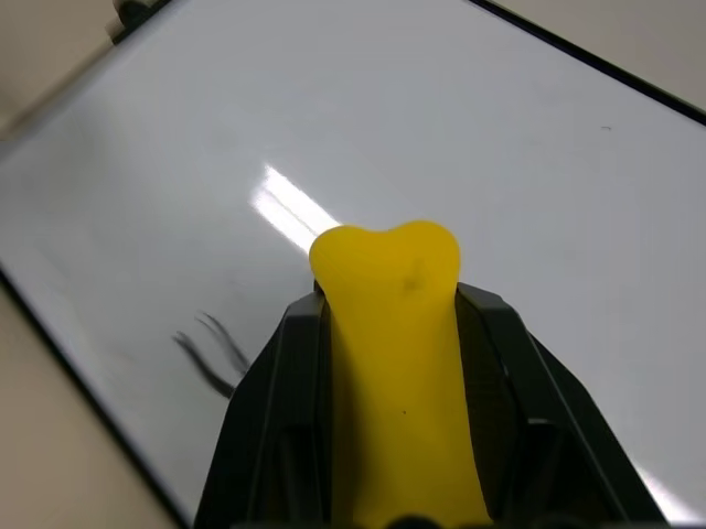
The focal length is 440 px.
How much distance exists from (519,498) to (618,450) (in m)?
0.017

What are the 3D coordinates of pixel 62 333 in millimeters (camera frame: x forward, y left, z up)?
(138, 92, -22)

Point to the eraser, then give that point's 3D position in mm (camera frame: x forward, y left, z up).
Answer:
[400,364], at (89, -11, -20)

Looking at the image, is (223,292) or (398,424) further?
(223,292)

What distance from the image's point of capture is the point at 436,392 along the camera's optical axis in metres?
0.087

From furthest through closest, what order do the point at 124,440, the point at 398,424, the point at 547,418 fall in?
the point at 124,440, the point at 398,424, the point at 547,418

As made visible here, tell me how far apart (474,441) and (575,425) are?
23mm

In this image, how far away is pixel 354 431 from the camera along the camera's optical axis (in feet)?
0.283

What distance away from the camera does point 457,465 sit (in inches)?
3.23

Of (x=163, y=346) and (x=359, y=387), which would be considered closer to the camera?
(x=359, y=387)

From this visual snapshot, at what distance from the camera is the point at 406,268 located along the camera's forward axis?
0.320ft

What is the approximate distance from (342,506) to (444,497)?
1.9 cm

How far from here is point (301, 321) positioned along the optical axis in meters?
0.080

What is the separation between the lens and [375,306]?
0.094 metres

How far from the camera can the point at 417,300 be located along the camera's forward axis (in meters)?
0.094

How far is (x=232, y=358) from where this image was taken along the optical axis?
13.4 cm

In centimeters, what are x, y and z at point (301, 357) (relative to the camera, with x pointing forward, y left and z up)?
(7.1, 0.7, -1.5)
